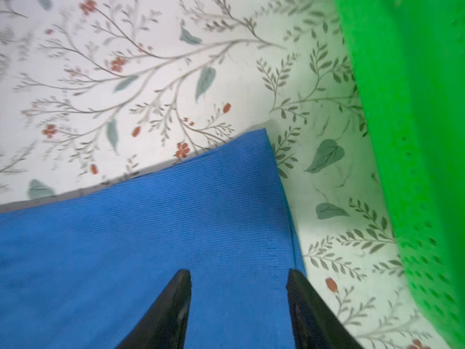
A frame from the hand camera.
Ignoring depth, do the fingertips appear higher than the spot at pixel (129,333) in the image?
Yes.
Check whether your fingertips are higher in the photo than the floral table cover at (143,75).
No.
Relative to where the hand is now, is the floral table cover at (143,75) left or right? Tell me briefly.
It's left for the floral table cover at (143,75).
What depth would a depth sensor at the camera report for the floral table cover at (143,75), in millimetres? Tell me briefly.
Estimated at 182 millimetres.
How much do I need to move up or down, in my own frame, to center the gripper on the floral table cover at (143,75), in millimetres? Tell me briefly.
I'd say 79 millimetres up.
